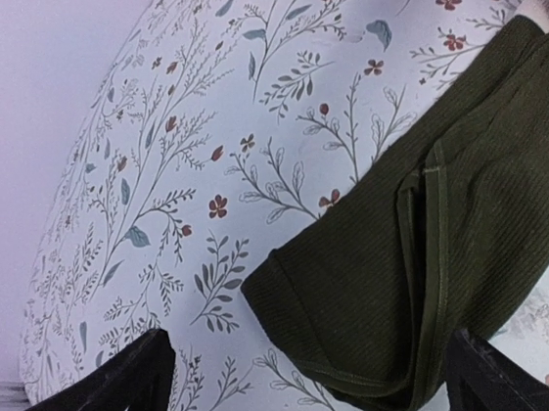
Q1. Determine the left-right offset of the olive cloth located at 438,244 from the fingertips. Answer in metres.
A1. right: 0.051

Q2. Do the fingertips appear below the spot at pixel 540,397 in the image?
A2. no

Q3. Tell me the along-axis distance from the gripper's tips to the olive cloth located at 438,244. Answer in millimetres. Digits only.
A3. 40

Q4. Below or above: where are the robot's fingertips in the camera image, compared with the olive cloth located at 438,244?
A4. below

